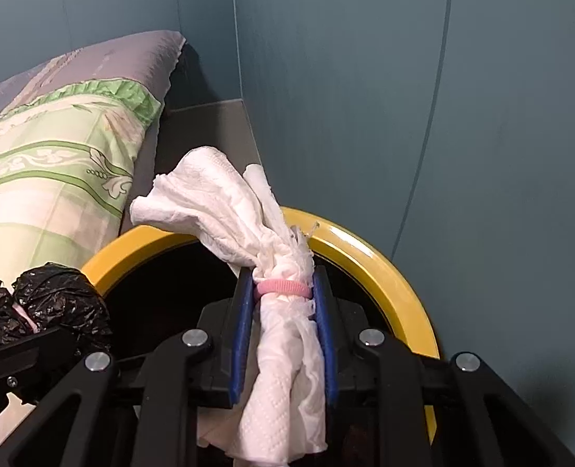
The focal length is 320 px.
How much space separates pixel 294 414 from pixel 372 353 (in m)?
0.029

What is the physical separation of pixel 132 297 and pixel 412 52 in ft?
0.948

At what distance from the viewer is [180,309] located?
29.0 cm

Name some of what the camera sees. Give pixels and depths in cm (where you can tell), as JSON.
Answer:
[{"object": "twisted white paper towel", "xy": [283, 351], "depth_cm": 8.9}, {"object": "pink band", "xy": [283, 287]}]

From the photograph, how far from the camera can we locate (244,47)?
1.146 m

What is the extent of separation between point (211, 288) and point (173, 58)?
116.8 cm

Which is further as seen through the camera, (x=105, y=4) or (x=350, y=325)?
(x=105, y=4)

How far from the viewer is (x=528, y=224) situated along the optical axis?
0.410 ft

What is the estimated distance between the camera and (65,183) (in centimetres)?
35.4

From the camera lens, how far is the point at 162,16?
1173 millimetres

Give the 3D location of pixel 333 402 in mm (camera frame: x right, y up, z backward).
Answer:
(11, -42, -71)

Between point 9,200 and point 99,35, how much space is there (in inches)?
53.06

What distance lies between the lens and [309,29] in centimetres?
36.6

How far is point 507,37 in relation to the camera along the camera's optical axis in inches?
4.03

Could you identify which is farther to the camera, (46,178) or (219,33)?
(219,33)

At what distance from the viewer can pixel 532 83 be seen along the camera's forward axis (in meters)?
0.099

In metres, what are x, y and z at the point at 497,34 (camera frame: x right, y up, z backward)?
(0.102, 0.091, -0.107)

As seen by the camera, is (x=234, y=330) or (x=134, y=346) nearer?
(x=234, y=330)
